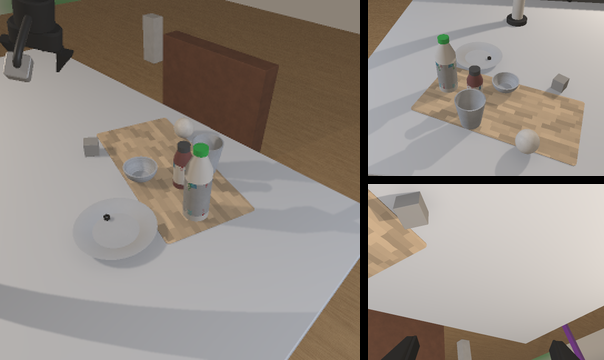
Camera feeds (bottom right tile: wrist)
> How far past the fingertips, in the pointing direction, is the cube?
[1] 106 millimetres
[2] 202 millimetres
2
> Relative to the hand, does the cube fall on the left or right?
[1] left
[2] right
1
